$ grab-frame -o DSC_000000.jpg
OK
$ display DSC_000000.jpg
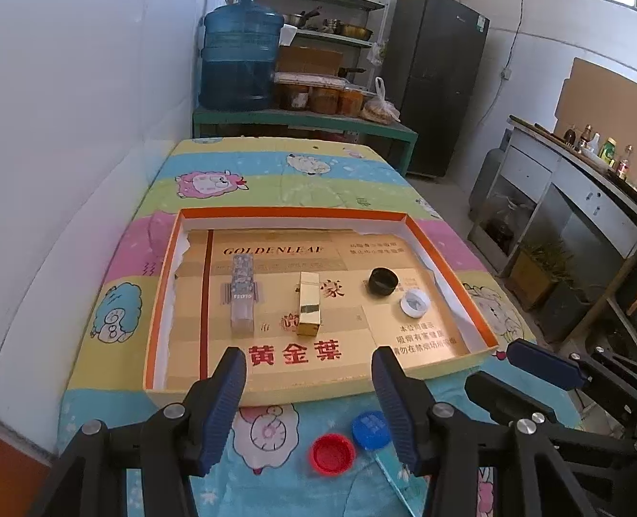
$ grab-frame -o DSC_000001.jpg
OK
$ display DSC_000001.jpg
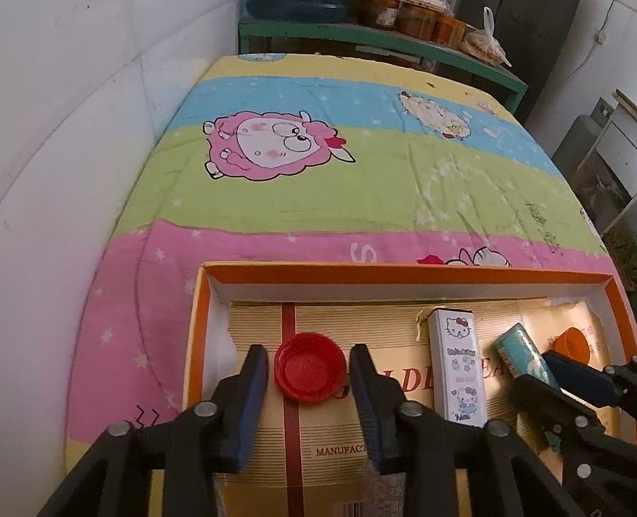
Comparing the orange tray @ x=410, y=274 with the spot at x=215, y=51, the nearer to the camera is the orange tray @ x=410, y=274.
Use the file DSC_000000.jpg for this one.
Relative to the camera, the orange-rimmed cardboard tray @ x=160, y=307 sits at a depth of 21.7 centimetres.
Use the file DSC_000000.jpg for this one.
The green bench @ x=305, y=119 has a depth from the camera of 92.2 centimetres.
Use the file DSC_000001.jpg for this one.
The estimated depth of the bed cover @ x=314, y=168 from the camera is 21.0 centimetres.
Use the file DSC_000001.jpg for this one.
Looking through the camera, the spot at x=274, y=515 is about 8.5 centimetres away.
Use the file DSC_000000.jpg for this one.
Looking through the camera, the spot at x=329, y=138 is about 160.0 centimetres away.
